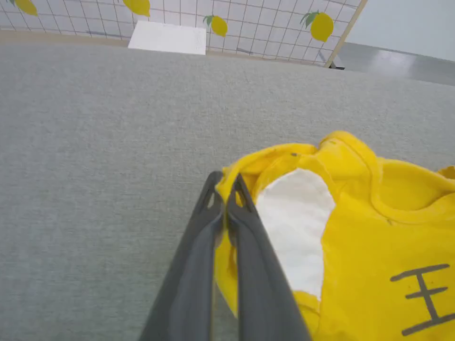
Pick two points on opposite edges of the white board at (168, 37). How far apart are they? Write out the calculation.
Physical span ≈ 21.5 cm
Edges: (133, 34), (205, 41)
Apparent span = sqrt((205 - 133)^2 + (41 - 34)^2) = 72 px
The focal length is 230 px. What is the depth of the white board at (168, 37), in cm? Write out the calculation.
Depth = focal length * physical span / apparent span = 230 * 21.5 / 72 = 68.7 cm
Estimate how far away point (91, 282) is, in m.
0.15
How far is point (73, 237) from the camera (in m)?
0.16
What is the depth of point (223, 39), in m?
0.76
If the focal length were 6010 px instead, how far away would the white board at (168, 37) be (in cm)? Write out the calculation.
Depth = focal length * physical span / apparent span = 6010 * 21.5 / 72 = 1794.7 cm
